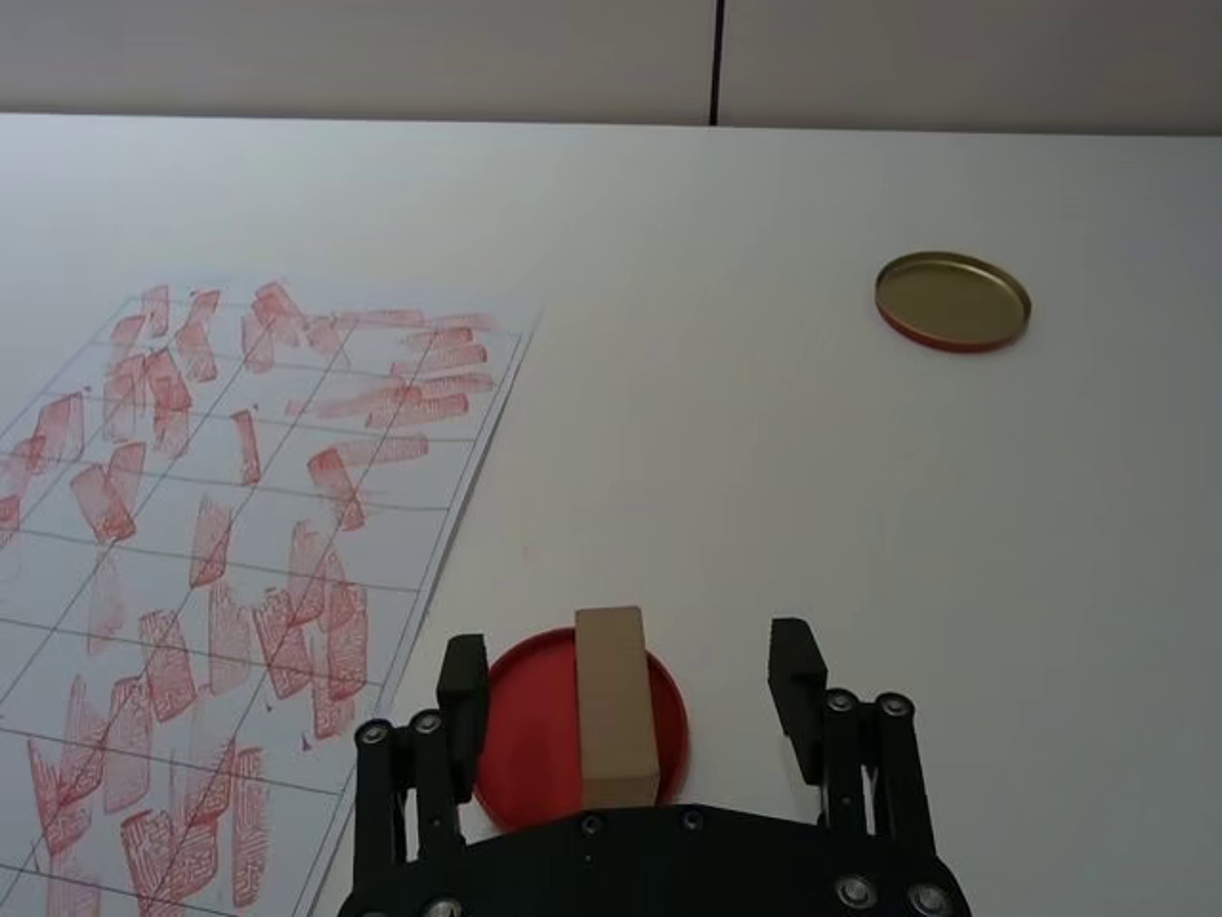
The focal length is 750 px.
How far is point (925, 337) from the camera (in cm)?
31.7
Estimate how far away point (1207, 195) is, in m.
0.38
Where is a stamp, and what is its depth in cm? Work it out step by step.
Location: (611, 705)
Endpoints: (579, 708), (652, 706)
Size in the image = sqrt((652 - 579)**2 + (708 - 706)**2) = 73 px
True size ~ 1.8 cm
Depth = focal length * true size / size in the image = 750 * 1.8 / 73 = 18.5 cm
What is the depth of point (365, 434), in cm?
29.8
